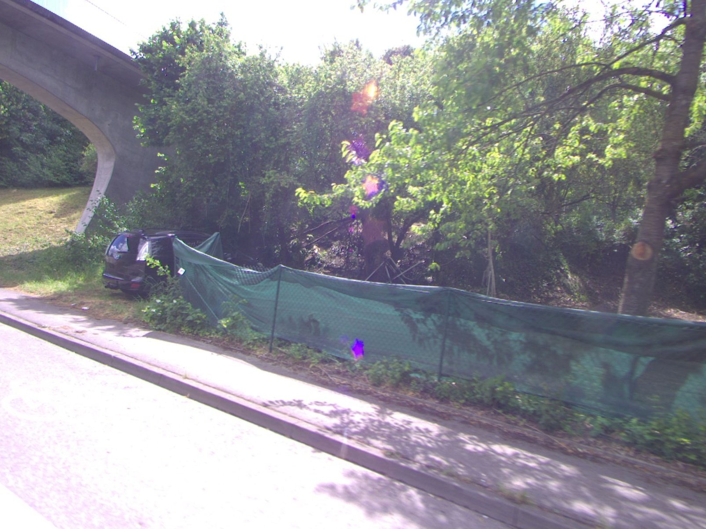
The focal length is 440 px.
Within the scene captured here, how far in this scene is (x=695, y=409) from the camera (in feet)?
14.0

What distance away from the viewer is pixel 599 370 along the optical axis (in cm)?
480

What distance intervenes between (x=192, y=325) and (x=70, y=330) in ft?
6.06

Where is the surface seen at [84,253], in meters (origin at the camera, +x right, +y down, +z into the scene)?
(-7.87, -0.31, 12.63)

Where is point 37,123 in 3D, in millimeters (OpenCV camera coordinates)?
(-20258, -8717, 27877)

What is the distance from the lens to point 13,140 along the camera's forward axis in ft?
83.7

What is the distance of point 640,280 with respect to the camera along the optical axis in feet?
15.9

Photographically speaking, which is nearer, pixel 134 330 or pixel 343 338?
pixel 343 338

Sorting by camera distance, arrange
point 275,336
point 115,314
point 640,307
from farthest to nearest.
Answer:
point 115,314
point 275,336
point 640,307

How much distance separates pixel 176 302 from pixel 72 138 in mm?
25794

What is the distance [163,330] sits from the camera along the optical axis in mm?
7579

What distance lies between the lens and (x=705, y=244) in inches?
659

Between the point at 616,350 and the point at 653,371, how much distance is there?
15.1 inches

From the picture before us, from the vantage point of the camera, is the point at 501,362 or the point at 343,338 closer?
the point at 501,362

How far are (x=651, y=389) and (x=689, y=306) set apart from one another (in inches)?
586

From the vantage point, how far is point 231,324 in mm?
6805

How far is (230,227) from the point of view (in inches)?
588

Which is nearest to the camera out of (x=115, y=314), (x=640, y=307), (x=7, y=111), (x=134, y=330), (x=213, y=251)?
(x=640, y=307)

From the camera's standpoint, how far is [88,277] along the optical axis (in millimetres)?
12223

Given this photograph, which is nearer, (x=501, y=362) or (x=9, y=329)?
(x=501, y=362)

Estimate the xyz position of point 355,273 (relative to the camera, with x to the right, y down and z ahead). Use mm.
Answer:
(75, 351, 16215)

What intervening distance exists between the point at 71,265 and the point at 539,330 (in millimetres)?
13130

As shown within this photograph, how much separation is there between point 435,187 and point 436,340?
218 centimetres
